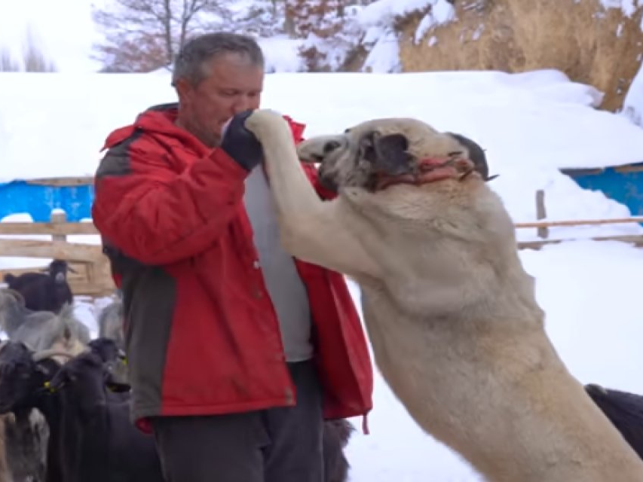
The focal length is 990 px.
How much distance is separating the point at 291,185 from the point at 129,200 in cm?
54

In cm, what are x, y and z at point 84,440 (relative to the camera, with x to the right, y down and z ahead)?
(-127, 107, 526)

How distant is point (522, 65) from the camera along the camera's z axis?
32.7 m

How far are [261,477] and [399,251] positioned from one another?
2.84 feet

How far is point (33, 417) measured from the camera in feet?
19.6

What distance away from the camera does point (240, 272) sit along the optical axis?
310 cm

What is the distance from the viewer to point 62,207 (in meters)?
21.6

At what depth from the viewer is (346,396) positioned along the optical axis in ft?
11.0

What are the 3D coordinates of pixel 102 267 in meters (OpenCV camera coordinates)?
(-2.98, 0.36, 13.38)

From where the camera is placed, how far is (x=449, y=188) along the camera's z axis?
3.36 metres

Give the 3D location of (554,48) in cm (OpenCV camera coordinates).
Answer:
(735, -608, 3160)

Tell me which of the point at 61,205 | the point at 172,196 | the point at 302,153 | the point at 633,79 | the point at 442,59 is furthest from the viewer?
the point at 442,59

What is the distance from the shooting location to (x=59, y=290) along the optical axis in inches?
447

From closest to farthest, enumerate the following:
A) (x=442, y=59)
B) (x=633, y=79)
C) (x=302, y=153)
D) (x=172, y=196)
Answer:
(x=172, y=196) < (x=302, y=153) < (x=633, y=79) < (x=442, y=59)

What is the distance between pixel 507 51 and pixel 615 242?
17.7 meters

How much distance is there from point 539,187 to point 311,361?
1959cm

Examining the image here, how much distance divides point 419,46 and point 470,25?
7.93 ft

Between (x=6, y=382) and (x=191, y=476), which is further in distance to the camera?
(x=6, y=382)

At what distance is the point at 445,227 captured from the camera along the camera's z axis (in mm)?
3284

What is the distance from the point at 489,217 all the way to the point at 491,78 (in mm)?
27938

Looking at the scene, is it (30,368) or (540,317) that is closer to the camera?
(540,317)

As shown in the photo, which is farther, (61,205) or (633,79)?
(633,79)

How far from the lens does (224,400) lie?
9.82 ft
